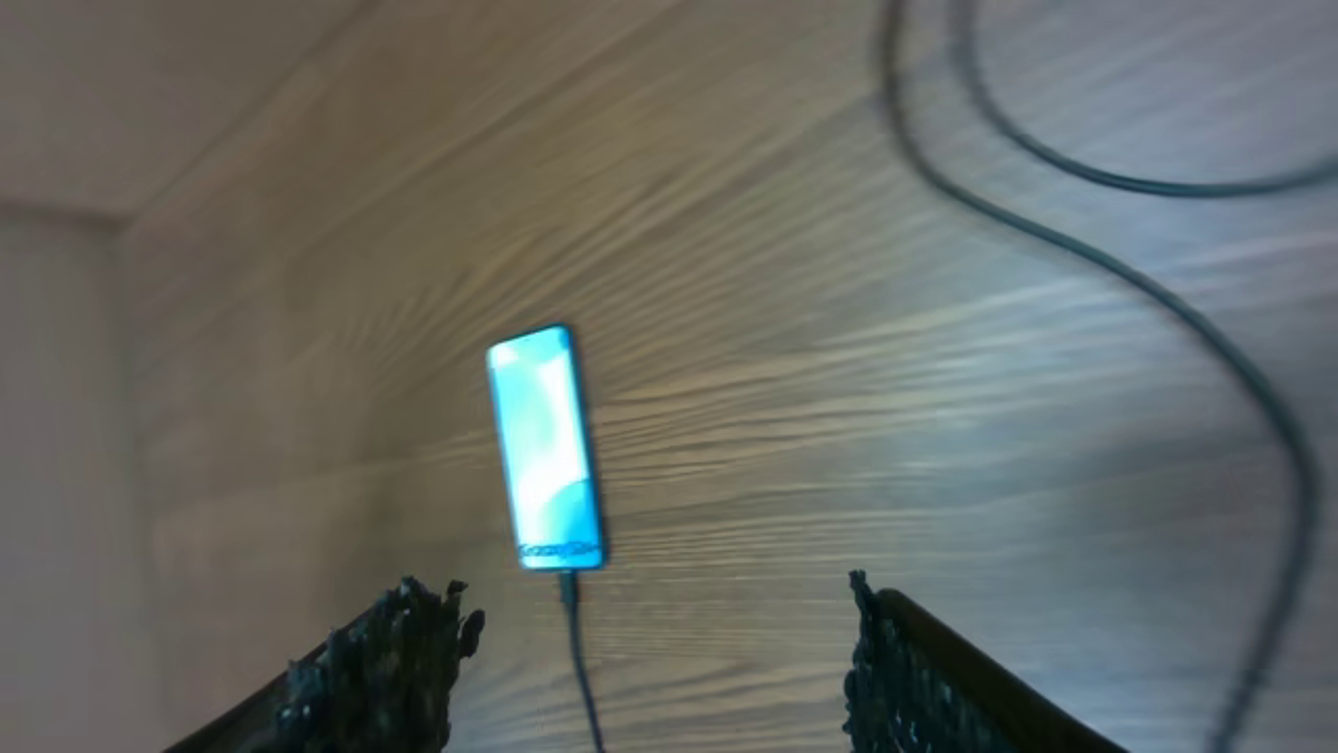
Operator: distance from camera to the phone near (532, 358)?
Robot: 453 mm
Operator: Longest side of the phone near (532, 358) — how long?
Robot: 155 mm
